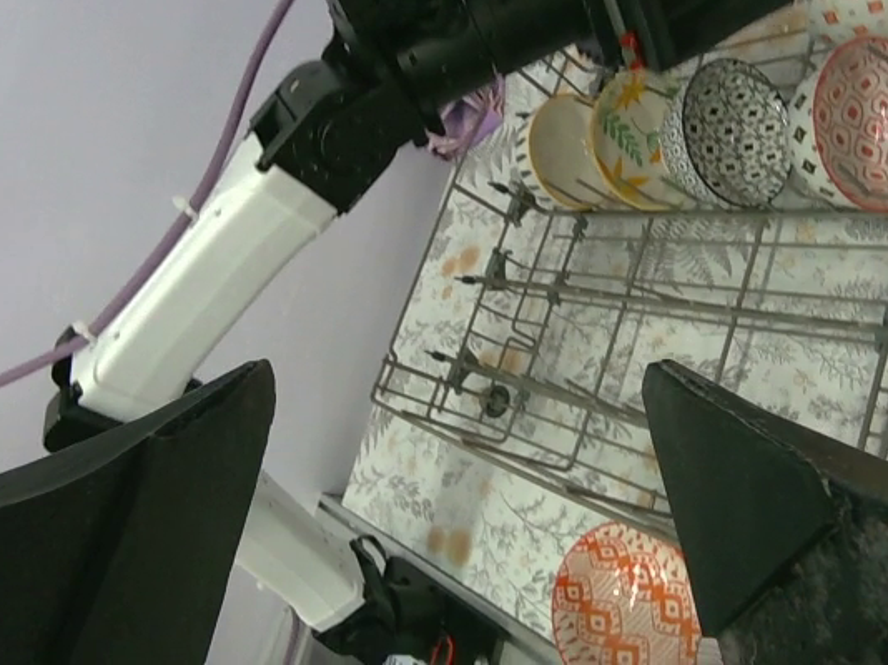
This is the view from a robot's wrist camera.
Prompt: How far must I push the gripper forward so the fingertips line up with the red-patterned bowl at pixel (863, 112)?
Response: approximately 11.5 inches

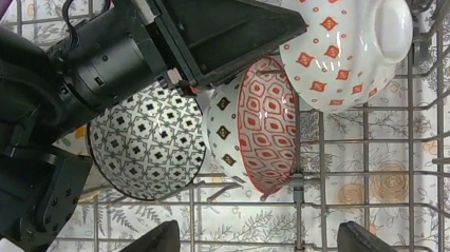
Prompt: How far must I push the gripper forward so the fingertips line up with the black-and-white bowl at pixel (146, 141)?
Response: approximately 7.6 inches

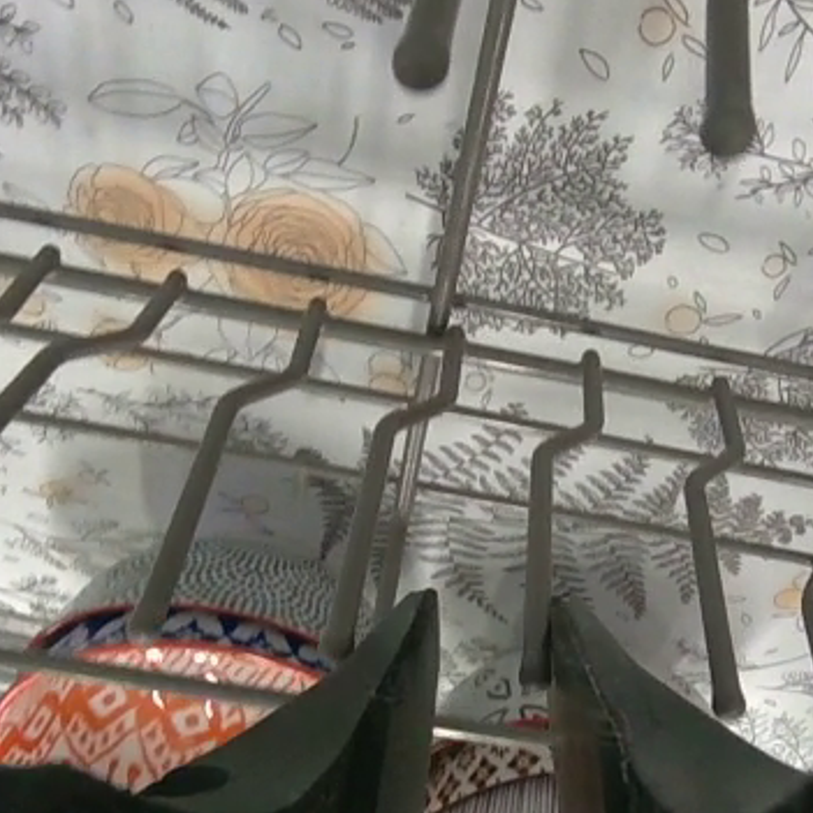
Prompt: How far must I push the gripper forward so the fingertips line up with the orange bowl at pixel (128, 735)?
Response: approximately 1.8 inches

